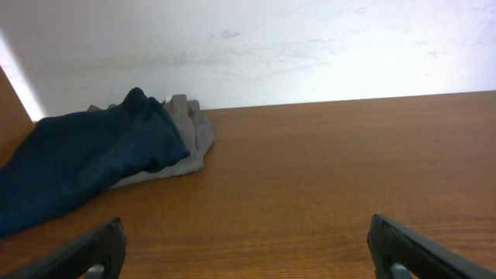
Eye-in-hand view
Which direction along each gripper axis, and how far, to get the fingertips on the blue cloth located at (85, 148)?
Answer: 26.1 centimetres to the left, 11.6 centimetres down, 28.3 centimetres forward.
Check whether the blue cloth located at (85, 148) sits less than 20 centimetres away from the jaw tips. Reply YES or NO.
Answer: NO.
